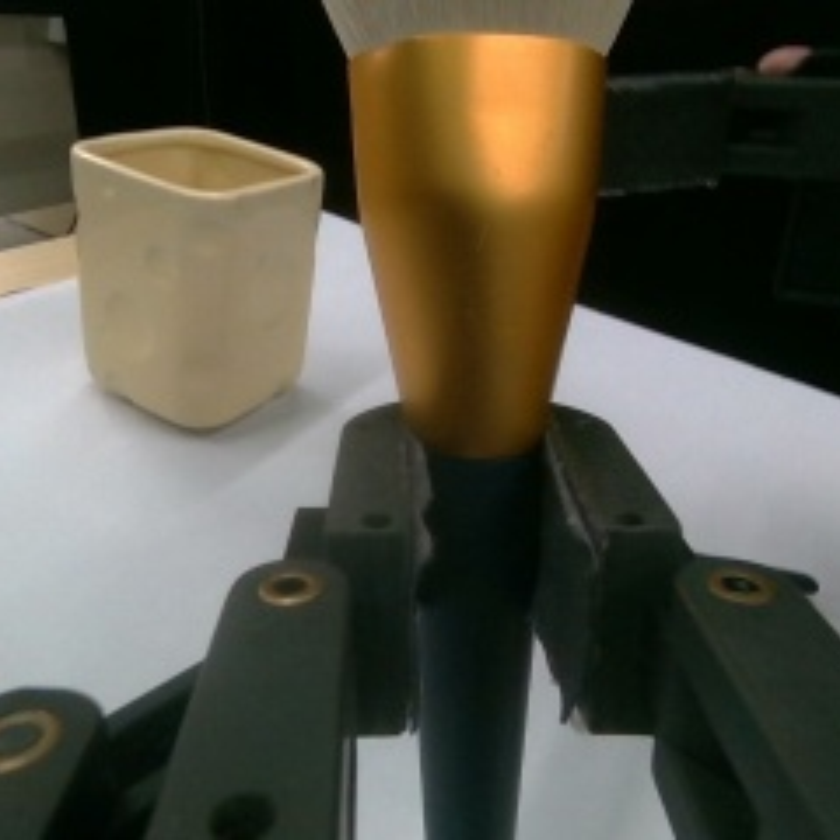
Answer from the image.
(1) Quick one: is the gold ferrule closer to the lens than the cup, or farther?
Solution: Closer.
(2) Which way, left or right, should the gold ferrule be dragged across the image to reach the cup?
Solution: Left.
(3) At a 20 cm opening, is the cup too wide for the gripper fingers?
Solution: No.
